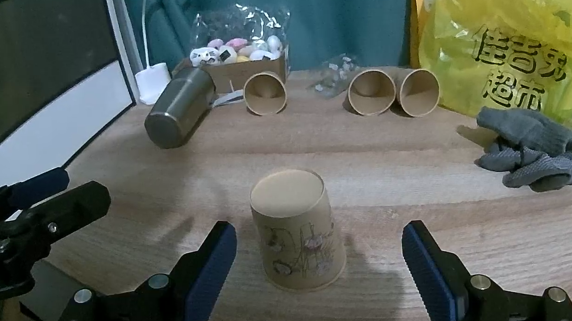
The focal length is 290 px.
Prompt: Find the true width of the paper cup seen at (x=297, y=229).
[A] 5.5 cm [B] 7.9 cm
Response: A

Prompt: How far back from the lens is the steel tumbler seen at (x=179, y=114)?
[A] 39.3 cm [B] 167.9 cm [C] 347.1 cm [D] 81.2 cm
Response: A

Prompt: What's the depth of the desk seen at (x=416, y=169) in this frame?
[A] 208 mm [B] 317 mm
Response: B

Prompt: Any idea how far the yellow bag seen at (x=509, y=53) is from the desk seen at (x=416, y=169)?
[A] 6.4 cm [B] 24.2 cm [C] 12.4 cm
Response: B

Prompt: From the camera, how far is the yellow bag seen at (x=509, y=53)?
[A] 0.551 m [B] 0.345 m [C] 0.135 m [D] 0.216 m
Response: B

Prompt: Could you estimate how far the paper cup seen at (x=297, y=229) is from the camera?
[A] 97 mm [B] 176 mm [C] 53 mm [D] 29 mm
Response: B

